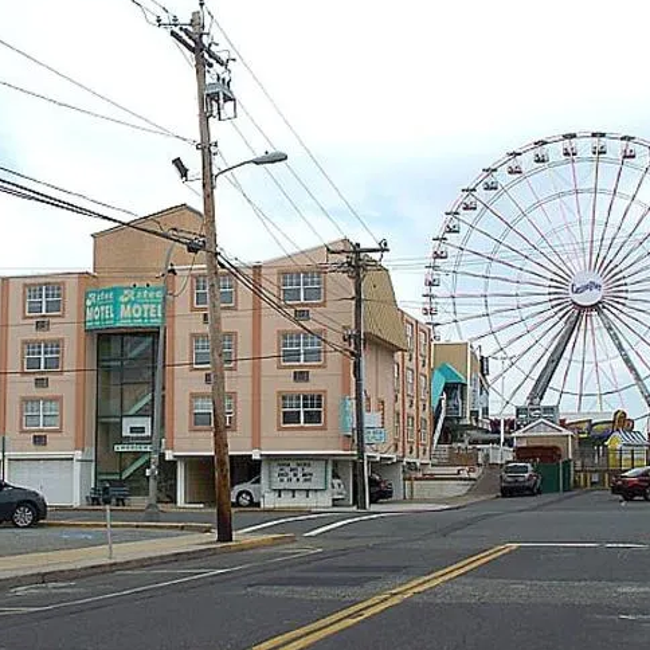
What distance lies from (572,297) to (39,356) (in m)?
27.0

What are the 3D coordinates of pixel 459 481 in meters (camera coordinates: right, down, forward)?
(7.03, 8.16, 68.77)

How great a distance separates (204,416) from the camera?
5483 cm

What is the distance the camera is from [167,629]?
489 inches

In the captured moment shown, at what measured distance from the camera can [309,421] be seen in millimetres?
53752

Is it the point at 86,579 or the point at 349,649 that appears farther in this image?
the point at 86,579

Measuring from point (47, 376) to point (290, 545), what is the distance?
31.0 meters

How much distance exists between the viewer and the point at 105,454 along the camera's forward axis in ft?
190

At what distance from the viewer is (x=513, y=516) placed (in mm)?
38569

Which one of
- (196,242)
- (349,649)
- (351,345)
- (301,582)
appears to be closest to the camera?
(349,649)

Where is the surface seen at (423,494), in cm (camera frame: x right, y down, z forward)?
(499, 860, 6673)

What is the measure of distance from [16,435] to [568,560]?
39590 millimetres

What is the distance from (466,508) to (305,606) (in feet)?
118

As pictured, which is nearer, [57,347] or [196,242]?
[196,242]

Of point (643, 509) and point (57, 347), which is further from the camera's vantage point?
point (57, 347)

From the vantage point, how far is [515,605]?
1450 cm

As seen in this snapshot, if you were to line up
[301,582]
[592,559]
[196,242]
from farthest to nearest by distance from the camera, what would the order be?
1. [196,242]
2. [592,559]
3. [301,582]

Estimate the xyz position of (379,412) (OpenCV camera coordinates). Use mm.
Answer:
(2406, 3894, 58340)

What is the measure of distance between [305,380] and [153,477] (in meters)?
15.1

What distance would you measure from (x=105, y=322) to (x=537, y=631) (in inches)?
1777

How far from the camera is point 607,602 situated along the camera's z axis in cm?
1480

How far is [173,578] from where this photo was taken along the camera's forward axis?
19.4 m

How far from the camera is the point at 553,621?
13.0 m
